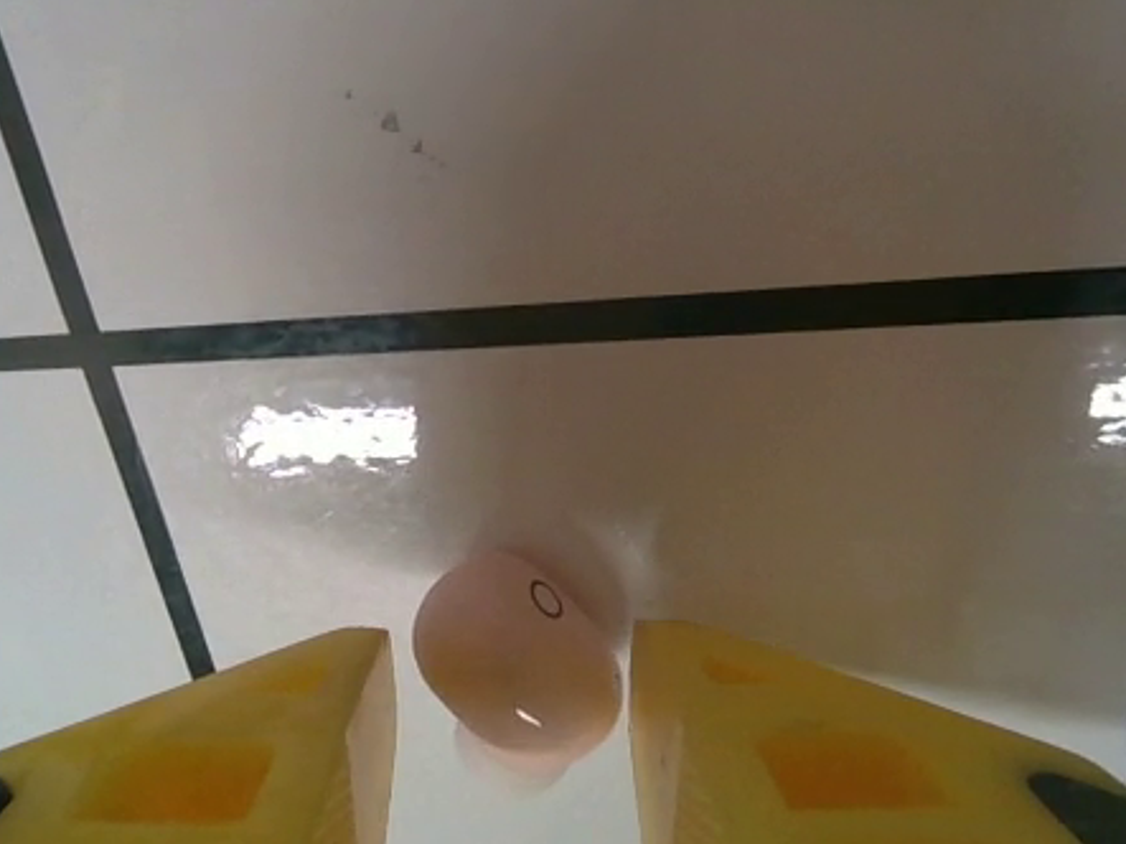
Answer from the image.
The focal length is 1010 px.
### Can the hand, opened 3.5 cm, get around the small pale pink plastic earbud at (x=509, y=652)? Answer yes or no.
yes

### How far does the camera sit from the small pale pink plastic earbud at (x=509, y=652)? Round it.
0.09 m

